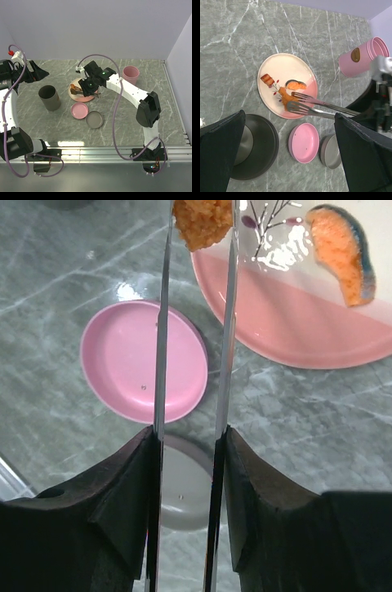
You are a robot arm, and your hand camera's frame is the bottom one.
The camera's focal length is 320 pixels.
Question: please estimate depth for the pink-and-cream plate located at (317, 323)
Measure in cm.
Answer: 25.4 centimetres.

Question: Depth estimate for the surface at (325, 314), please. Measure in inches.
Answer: 9.9 inches.

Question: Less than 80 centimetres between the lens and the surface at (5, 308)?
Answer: Yes.

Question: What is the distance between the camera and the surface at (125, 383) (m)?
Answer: 0.308 metres.

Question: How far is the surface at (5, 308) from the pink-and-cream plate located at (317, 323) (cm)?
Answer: 29.5 centimetres.

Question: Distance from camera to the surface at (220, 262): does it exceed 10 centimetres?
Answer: Yes.

